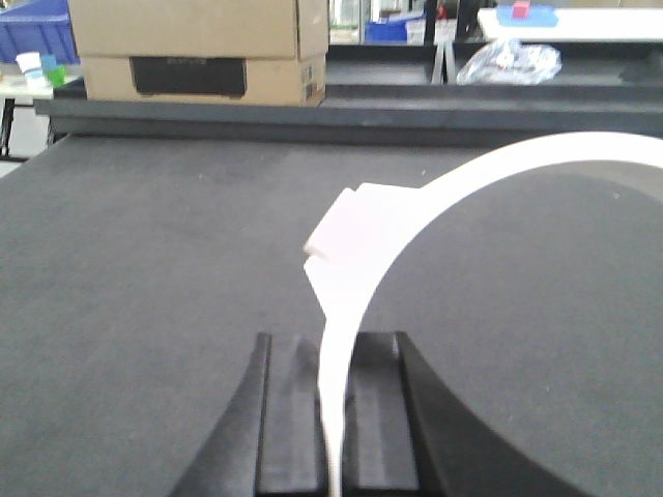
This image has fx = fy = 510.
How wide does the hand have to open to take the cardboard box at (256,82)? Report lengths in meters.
0.086 meters

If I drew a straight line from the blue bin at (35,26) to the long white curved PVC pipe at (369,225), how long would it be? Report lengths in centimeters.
184.5 centimeters

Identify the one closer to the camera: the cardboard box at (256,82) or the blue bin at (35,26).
The cardboard box

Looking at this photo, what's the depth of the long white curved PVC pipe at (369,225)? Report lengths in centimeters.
18.9 centimeters

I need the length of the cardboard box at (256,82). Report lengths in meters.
0.495 meters

